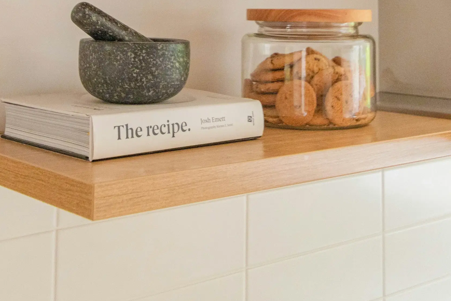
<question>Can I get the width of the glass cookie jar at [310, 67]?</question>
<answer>The glass cookie jar at [310, 67]: about 0.5 feet.</answer>
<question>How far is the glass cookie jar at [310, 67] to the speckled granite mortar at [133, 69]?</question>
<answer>~0.8 feet</answer>
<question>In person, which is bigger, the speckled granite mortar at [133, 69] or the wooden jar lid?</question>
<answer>The wooden jar lid is larger.</answer>
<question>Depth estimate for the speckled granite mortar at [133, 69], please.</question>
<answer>The speckled granite mortar at [133, 69] sits about 3.8 feet away.</answer>
